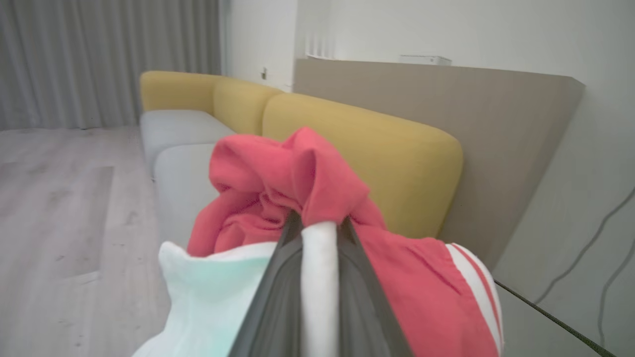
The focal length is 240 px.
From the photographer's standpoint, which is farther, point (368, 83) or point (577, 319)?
point (368, 83)

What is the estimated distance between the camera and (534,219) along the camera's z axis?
0.89 m

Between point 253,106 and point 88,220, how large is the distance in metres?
1.12

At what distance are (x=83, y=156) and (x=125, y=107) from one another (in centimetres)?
119.2

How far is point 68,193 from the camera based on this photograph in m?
1.40

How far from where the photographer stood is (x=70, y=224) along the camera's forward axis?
3.782 feet

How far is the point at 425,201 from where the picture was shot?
81.4cm

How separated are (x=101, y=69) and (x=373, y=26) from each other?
291.4 centimetres

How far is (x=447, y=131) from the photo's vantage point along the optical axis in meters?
0.92

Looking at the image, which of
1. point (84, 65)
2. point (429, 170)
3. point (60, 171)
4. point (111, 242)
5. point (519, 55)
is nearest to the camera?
point (429, 170)

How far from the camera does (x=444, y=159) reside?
2.567 feet

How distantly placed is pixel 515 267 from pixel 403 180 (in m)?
0.67

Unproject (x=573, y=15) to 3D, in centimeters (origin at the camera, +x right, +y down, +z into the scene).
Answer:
(86.9, -59.5, 75.5)

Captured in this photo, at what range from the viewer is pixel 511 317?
0.53 m

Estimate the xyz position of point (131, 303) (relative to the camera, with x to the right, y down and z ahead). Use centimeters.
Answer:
(-66.2, 40.7, 83.9)

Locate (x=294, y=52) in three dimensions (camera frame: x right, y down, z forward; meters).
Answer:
(-0.163, -0.974, 1.702)

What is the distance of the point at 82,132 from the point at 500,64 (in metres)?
3.51

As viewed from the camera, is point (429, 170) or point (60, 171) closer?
point (429, 170)

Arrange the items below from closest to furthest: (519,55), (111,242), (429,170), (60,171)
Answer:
1. (429,170)
2. (519,55)
3. (111,242)
4. (60,171)

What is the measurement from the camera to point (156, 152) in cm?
137.5

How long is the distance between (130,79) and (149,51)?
38.5cm

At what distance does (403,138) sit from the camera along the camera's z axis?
2.582ft
